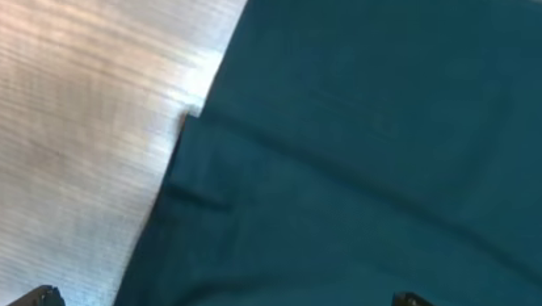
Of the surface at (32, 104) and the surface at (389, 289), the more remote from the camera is the surface at (389, 289).
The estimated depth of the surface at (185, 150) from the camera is twenty-four centimetres.
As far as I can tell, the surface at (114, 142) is twenty-three centimetres from the camera.
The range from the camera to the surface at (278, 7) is twenty-five centimetres.
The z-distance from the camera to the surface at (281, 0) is twenty-five centimetres.
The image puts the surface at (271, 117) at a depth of twenty-five centimetres.
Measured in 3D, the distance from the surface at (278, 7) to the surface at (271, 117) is six centimetres.
